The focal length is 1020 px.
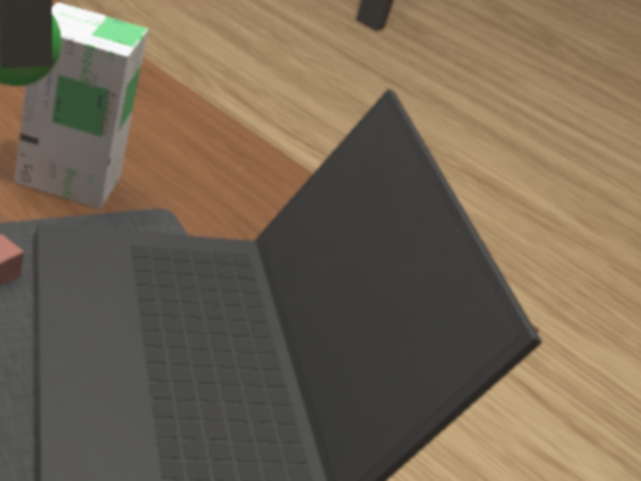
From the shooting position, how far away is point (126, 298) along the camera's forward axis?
0.858 meters

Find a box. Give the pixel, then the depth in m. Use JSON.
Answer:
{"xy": [82, 109], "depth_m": 0.910}

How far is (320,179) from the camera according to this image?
930 mm

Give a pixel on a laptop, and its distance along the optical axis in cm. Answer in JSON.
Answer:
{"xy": [269, 345], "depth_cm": 86.0}

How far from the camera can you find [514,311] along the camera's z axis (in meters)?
0.690

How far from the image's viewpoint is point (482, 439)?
6.459ft

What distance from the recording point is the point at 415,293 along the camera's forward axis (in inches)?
30.28

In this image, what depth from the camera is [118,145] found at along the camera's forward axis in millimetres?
957

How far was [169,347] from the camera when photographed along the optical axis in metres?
0.824
